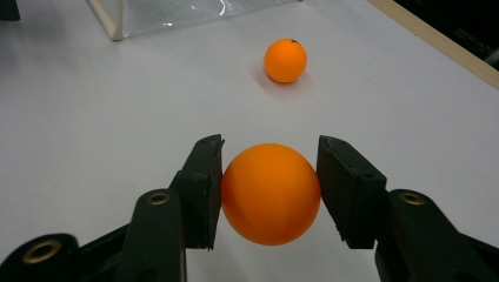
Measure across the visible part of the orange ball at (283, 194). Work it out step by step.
Real size: about 3.4 cm
Opposite edges: (221, 194), (319, 194)
Size in pixels = 319 - 221 = 98 px
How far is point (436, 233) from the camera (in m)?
0.06
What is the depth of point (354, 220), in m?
0.07
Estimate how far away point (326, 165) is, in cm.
9.0
